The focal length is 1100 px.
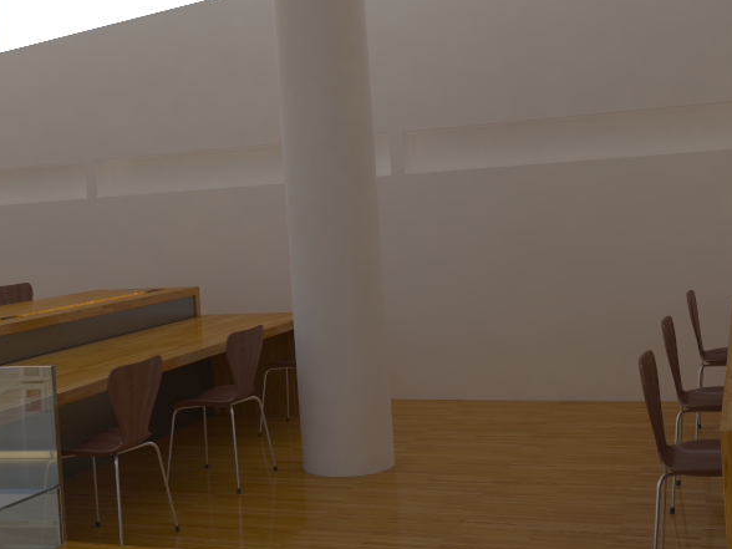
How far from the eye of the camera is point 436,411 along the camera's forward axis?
644 cm

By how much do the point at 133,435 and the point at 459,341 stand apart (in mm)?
3066

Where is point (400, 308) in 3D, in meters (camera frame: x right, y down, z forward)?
(0.21, 0.20, 6.85)

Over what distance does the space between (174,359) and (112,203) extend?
2.93m

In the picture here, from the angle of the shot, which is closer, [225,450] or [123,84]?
[225,450]

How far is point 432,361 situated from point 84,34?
10.7 ft

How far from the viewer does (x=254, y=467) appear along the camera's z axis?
207 inches

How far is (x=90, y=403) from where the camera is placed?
543 centimetres

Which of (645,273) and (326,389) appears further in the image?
(645,273)

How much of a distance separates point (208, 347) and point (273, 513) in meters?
0.95

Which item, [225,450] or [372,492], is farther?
[225,450]

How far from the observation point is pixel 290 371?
6.55 meters

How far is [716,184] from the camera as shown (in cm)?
623

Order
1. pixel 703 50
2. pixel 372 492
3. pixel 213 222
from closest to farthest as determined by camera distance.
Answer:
1. pixel 372 492
2. pixel 703 50
3. pixel 213 222

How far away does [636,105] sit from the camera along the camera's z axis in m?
6.32

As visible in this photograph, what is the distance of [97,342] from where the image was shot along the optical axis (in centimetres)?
550

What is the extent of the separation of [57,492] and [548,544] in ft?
5.52

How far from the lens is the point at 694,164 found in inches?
246

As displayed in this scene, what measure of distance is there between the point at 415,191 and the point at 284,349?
1250 mm

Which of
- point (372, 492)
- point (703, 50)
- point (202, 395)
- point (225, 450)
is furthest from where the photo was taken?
point (703, 50)

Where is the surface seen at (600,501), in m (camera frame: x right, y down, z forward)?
(0.90, 0.88, 4.43)

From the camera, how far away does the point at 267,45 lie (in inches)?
275

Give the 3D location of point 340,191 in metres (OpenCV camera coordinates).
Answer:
(-0.12, -0.37, 4.93)
